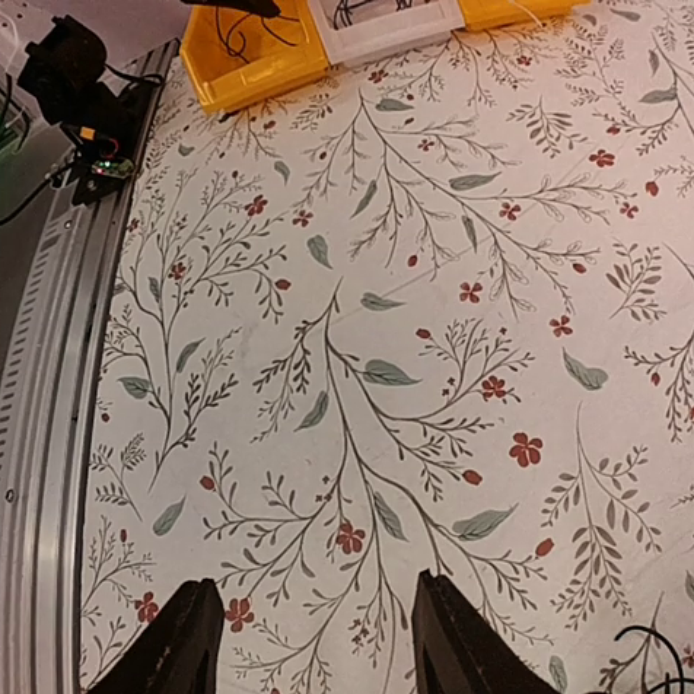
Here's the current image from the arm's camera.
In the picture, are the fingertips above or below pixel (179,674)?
above

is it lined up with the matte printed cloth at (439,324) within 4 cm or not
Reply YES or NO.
NO

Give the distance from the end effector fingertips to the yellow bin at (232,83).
16.4 in

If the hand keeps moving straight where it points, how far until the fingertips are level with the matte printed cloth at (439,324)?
7.2 in

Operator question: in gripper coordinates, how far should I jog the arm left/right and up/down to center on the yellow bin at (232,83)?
2.5 in left and 5.1 in up

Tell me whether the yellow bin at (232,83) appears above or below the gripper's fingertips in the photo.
above

